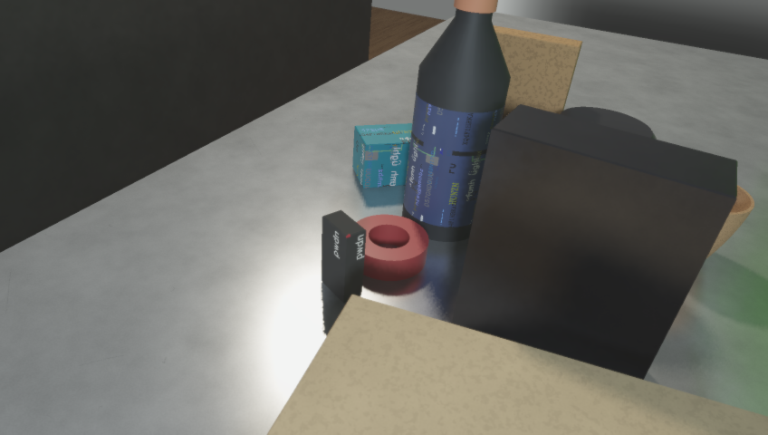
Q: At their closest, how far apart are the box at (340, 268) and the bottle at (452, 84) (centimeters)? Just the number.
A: 8.5
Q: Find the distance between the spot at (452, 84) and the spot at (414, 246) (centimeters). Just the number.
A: 12.1
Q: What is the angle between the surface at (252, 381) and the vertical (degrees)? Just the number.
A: 90
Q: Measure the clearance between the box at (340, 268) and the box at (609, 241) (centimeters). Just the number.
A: 6.7
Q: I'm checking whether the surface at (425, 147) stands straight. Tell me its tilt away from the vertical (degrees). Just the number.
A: 0
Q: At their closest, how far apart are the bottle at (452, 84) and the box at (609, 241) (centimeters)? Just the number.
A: 6.4
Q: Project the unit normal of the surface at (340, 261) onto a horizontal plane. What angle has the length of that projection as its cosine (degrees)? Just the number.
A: 0
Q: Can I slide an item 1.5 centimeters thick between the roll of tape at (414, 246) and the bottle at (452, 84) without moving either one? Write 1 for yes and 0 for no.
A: 0
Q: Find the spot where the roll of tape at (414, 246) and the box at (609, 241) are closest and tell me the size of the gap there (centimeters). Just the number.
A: 4.5
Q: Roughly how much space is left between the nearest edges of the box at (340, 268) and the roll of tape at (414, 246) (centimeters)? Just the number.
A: 1.4
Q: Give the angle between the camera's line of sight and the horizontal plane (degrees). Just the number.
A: 33
